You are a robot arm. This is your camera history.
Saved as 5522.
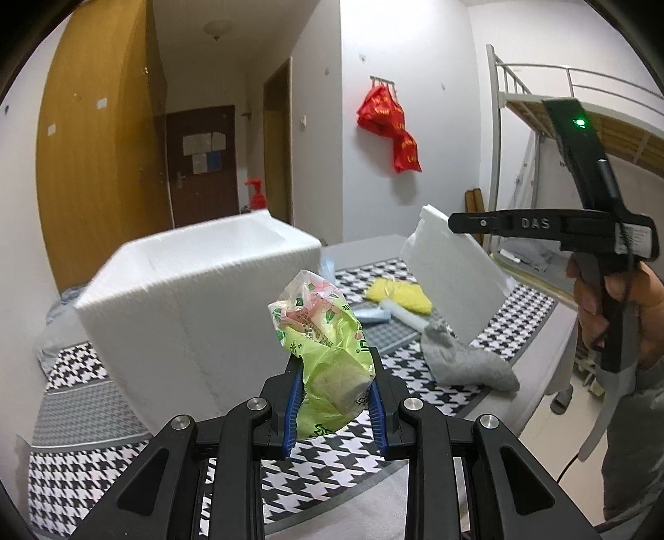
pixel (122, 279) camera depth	0.16 metres
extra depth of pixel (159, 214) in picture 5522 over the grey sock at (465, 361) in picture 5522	1.92 metres
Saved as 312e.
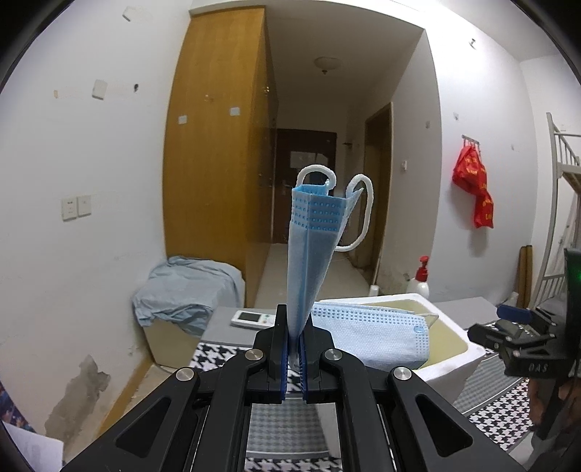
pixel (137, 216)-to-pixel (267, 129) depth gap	1.20 metres
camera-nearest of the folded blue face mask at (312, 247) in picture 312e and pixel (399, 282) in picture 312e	The folded blue face mask at (312, 247) in picture 312e
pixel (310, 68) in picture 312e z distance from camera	2.02 metres
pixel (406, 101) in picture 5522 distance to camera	1.46 metres
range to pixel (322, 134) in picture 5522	1.55 metres
